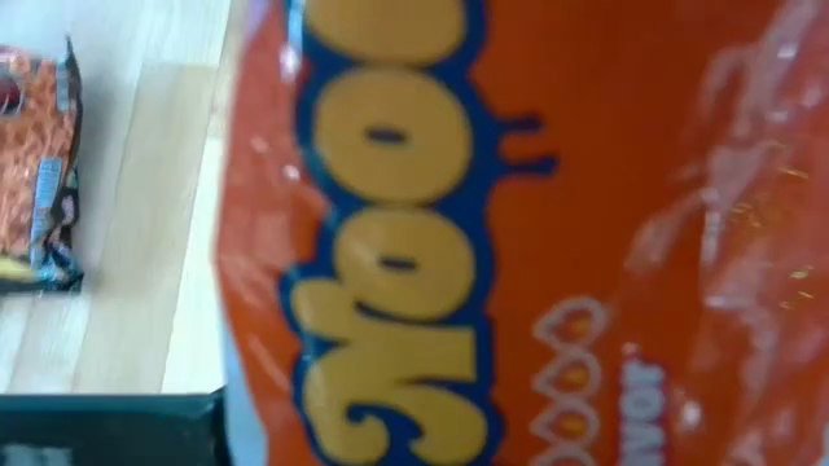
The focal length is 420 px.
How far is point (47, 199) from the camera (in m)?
0.217
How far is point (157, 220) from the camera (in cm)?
24.4
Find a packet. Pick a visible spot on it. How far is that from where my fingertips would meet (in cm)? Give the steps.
Where the fingertips would meet: at (457, 310), depth ≈ 11.0 cm
Packet: at (42, 110), depth ≈ 22.0 cm
Ahead = object depth − fingertip depth = 22.0 − 11.0 = 11.0 cm
Right of the fingertips ≈ -20.9 cm
Down from the fingertips ≈ -8.6 cm
Straight-line distance = √(ahead² + right² + down²) = √(11.0² + (-20.9)² + (-8.6)²) = 25.1 cm
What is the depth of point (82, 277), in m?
0.234
